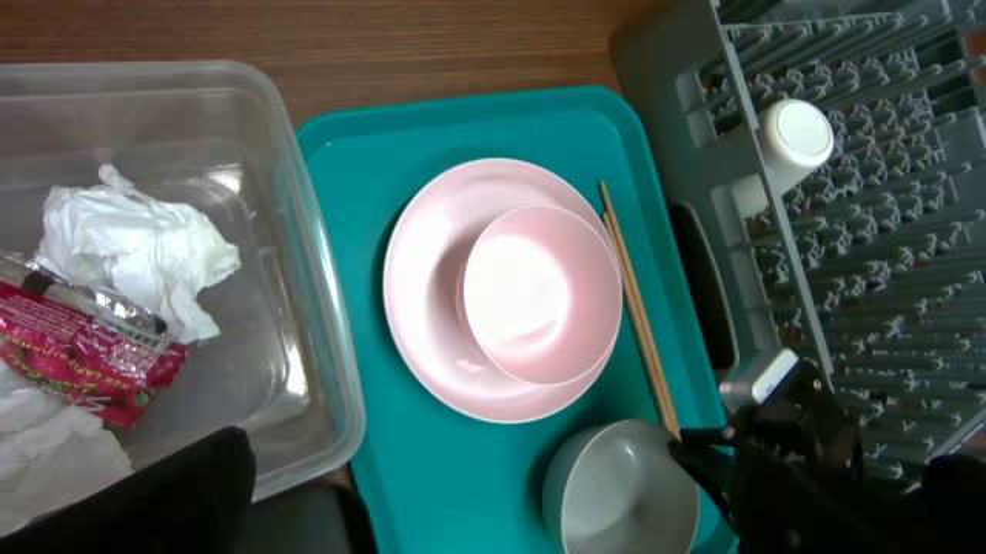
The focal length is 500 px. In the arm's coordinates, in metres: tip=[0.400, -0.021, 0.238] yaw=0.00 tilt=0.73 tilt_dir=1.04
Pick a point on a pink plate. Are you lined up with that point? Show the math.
Pink plate: pixel (495, 185)
Where the gripper would land if lowered vertically: (358, 397)
Offset right in the picture ≈ 0.104 m
Offset up in the picture ≈ 0.142 m
Picture right, in the arm's axes = (cos(yaw), sin(yaw)) = (cos(0.00), sin(0.00)) = (1.000, 0.000)
Picture up, in the arm's axes = (-sin(yaw), cos(yaw)) = (0.000, 1.000)
Move = offset right · picture right + offset up · picture up = 0.104 · (1.000, 0.000) + 0.142 · (0.000, 1.000) = (0.104, 0.142) m
New position = tip + move = (0.400, -0.021) + (0.104, 0.142) = (0.504, 0.121) m
Length of the move = √(0.104² + 0.142²) = 0.176 m
Lined up (within 0.02 m)? 0.176 ≥ 0.02, so no
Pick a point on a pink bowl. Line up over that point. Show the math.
Pink bowl: pixel (543, 287)
Where the gripper would land if lowered vertically: (358, 397)
Offset right in the picture ≈ 0.147 m
Offset up in the picture ≈ 0.072 m
Picture right, in the arm's axes = (cos(yaw), sin(yaw)) = (cos(0.00), sin(0.00)) = (1.000, 0.000)
Picture up, in the arm's axes = (-sin(yaw), cos(yaw)) = (0.000, 1.000)
Move = offset right · picture right + offset up · picture up = 0.147 · (1.000, 0.000) + 0.072 · (0.000, 1.000) = (0.147, 0.072) m
New position = tip + move = (0.400, -0.021) + (0.147, 0.072) = (0.547, 0.051) m
Length of the move = √(0.147² + 0.072²) = 0.164 m
Already lined up (within 0.02 m)? 0.164 ≥ 0.02, so no
